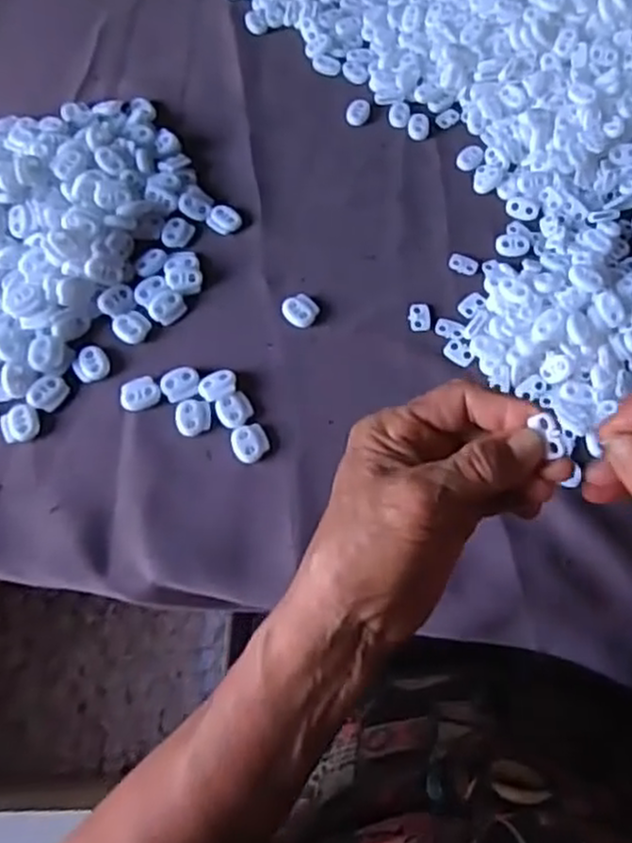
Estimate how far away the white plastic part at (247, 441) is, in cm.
42.0
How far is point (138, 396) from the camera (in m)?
0.43
